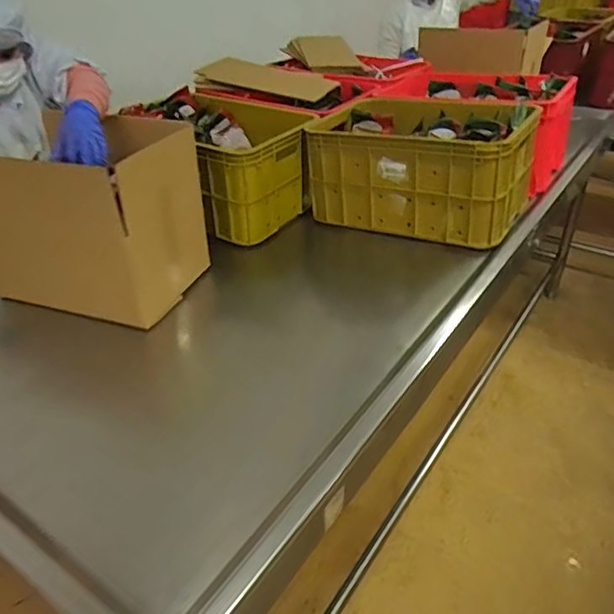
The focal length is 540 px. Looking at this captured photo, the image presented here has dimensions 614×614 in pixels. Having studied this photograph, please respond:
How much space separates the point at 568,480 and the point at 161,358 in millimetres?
1292

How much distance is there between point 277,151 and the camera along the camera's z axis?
53.47 inches

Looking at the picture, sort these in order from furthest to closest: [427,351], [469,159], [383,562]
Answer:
[383,562] → [469,159] → [427,351]

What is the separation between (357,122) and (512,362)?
1194 mm

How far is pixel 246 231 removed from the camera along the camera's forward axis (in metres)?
1.374

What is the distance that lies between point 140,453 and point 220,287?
1.379ft

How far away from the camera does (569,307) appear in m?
2.499

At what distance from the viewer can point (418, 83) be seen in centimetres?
183.3

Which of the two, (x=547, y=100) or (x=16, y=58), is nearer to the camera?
(x=16, y=58)

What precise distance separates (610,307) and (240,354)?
199.3 cm

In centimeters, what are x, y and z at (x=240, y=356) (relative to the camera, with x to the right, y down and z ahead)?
(-15.3, 11.2, 124.3)

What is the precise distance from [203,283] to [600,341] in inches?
71.11

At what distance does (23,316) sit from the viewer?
125.4 centimetres

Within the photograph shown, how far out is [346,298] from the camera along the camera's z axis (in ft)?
4.519

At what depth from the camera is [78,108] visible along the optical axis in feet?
3.435

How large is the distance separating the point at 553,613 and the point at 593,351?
1185 millimetres

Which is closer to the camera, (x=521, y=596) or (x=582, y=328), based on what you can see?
(x=521, y=596)

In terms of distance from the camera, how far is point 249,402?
1245 millimetres

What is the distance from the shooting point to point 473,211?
1.235m

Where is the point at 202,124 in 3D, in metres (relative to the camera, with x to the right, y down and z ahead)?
(-0.300, -0.524, 1.558)

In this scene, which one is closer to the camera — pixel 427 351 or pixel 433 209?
pixel 427 351

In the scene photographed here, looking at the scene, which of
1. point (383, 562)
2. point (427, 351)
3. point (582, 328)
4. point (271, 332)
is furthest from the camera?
point (582, 328)

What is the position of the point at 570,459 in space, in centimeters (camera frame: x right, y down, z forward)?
(84.2, 48.7, 173.8)
